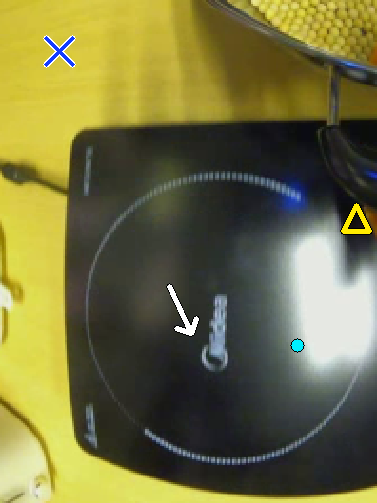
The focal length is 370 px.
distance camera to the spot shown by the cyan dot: 20 centimetres
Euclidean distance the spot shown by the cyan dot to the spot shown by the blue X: 35 centimetres
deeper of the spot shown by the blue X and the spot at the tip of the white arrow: the spot shown by the blue X
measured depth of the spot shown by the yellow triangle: 18 centimetres
